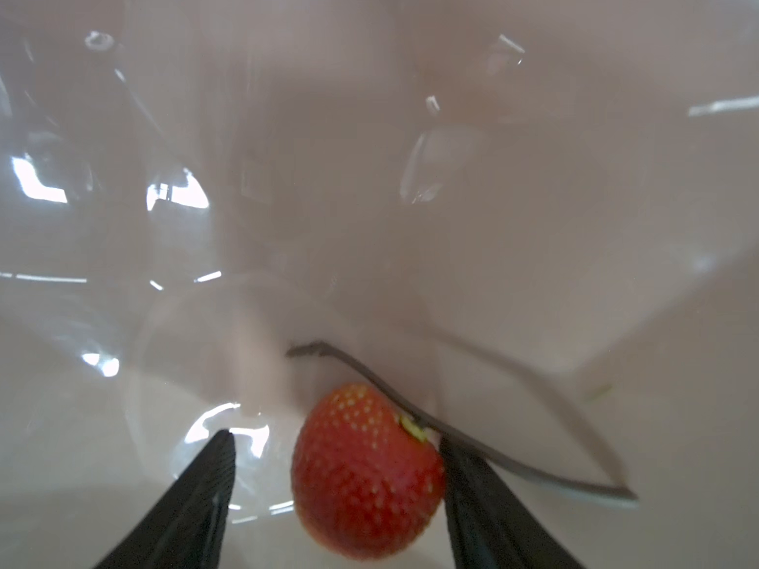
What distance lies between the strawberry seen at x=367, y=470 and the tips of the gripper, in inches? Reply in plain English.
0.8 inches.
